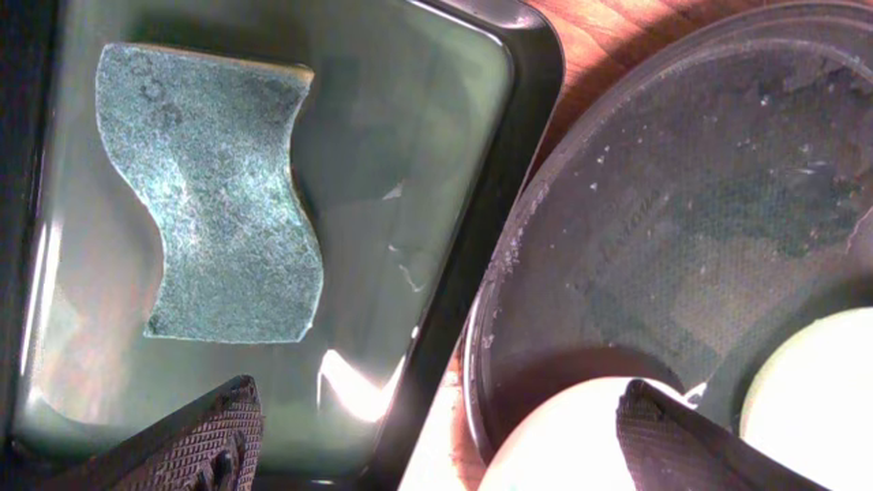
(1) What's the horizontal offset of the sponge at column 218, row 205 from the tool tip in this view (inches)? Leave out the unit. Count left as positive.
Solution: +3.4
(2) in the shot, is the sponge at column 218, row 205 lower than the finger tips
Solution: no
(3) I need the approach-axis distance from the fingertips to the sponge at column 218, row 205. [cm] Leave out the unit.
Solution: 8.9
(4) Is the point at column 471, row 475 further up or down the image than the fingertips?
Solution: down
